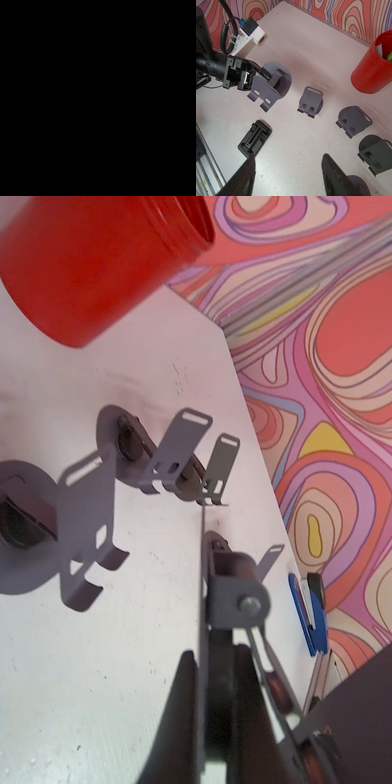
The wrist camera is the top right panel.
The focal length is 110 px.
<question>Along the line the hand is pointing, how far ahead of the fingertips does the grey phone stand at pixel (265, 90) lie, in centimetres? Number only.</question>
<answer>15.2</answer>
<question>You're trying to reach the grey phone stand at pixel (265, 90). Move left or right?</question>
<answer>left</answer>
